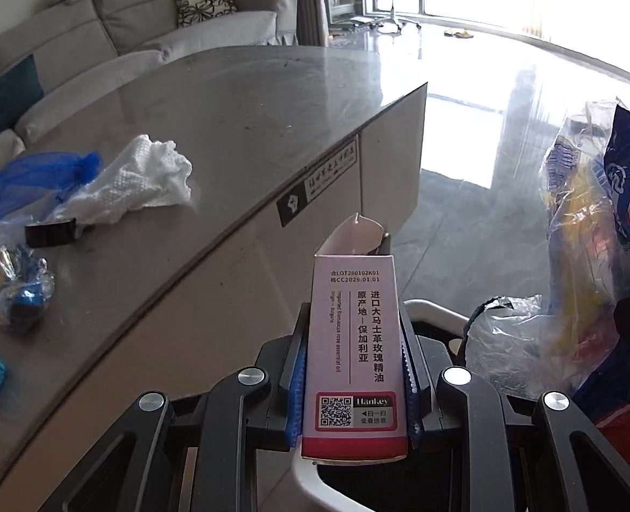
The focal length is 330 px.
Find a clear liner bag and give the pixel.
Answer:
(506, 344)

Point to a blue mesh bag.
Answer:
(39, 182)

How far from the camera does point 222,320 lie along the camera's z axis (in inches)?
10.25

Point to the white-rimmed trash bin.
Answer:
(349,496)

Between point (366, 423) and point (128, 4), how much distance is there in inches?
89.10

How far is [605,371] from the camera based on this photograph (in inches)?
3.25

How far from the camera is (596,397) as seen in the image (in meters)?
0.084

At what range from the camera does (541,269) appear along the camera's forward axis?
0.634m

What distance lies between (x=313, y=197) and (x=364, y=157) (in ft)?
0.281

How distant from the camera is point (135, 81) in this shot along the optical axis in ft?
2.045

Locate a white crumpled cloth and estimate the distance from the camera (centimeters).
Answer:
(139, 182), 24.8 centimeters

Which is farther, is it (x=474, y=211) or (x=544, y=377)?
(x=474, y=211)

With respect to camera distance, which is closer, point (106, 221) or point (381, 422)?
point (381, 422)

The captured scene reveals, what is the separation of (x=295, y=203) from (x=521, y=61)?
8.490 feet

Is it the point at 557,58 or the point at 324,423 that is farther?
the point at 557,58

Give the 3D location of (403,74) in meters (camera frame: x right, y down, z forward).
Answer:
(0.118, -0.251, 0.400)

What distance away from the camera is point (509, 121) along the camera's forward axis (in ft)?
3.745

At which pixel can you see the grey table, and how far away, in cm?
(252,118), 34.1 cm

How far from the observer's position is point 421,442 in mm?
64

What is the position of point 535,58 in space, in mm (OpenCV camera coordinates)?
(1768, -1610, 1907)

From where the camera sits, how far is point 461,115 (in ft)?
3.914

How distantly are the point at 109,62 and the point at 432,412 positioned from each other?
1.688 metres

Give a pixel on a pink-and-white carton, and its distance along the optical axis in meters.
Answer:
(354,361), 0.088 meters
